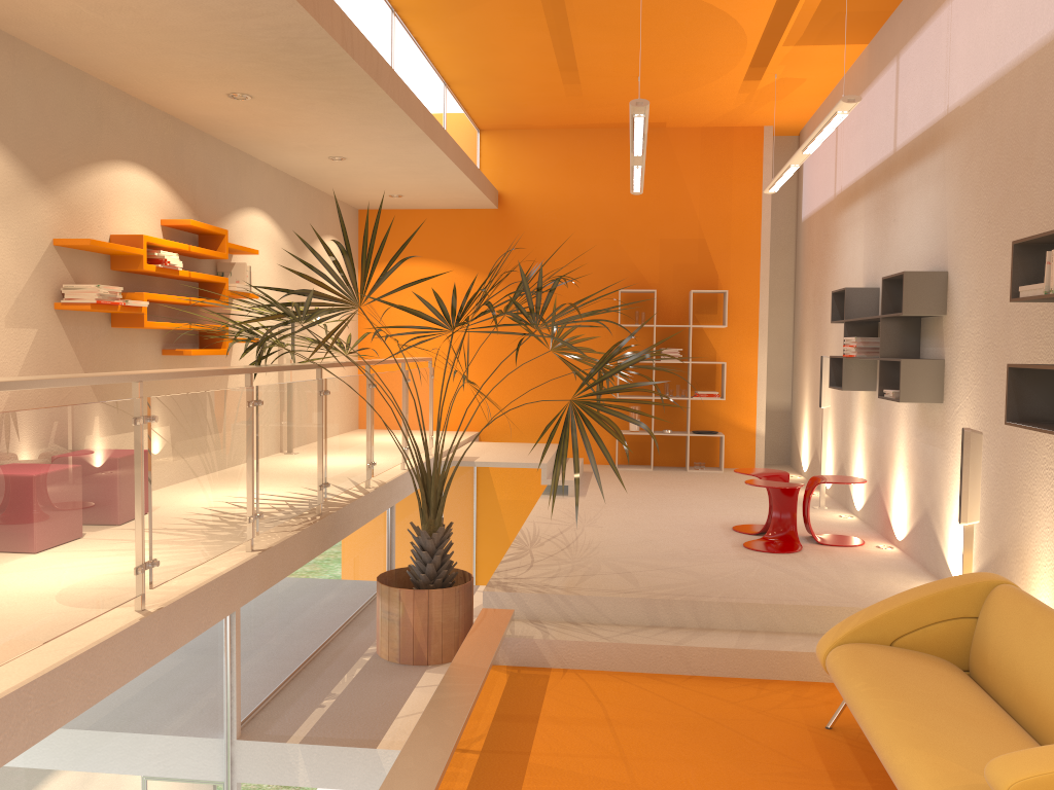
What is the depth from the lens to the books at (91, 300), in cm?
524.1
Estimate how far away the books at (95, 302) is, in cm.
524.5
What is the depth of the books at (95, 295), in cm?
523.6
